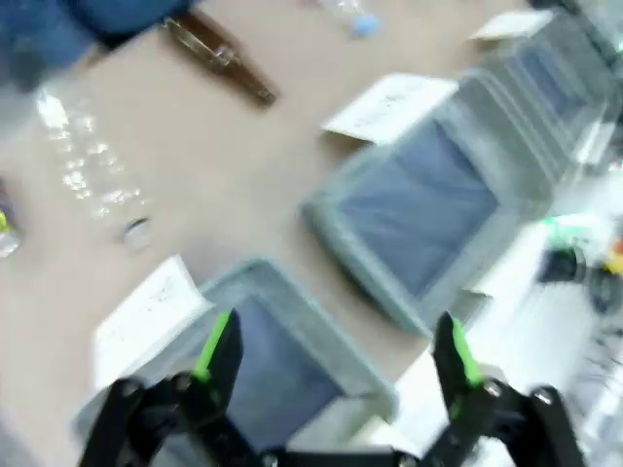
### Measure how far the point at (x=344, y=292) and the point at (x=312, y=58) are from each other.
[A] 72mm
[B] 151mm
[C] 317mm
[C] 317mm

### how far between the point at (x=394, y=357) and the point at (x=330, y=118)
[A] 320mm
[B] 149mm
[A] 320mm

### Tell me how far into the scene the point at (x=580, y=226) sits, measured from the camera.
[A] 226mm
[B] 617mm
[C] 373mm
[B] 617mm

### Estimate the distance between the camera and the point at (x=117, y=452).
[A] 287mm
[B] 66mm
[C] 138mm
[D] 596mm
[B] 66mm

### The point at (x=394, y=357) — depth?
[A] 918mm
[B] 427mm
[B] 427mm

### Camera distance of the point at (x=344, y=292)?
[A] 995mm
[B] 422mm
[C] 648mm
[B] 422mm

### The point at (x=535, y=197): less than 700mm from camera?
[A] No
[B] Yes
[B] Yes

